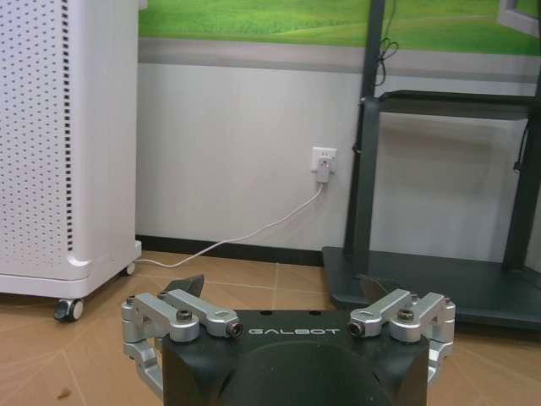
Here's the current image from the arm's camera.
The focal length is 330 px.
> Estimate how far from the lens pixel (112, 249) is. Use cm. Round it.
86 cm
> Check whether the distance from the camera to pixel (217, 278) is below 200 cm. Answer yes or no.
yes
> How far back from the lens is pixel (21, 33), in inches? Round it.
26 in
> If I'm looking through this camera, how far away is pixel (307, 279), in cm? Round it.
111 cm
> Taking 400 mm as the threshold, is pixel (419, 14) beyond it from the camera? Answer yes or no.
yes
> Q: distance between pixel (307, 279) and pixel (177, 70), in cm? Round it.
86 cm
